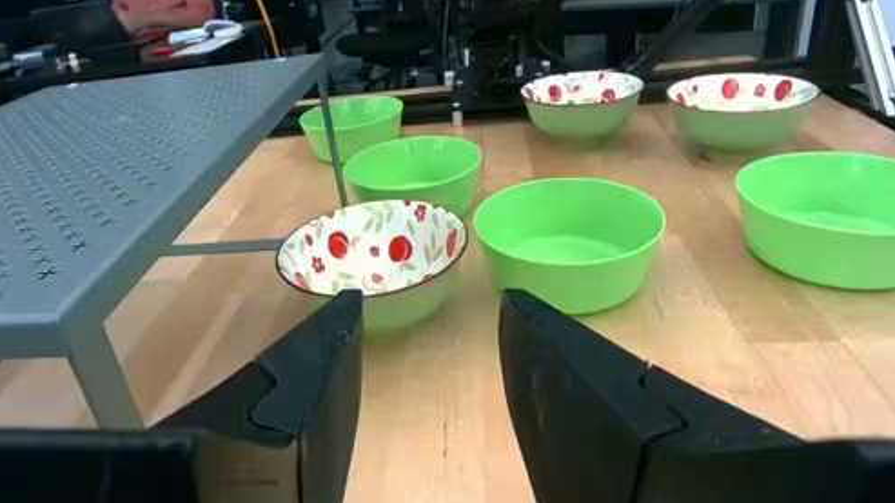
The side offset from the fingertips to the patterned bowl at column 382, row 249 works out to 10 mm left.
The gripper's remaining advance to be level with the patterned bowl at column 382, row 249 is 296 mm.
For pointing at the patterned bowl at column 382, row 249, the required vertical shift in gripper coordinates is down.
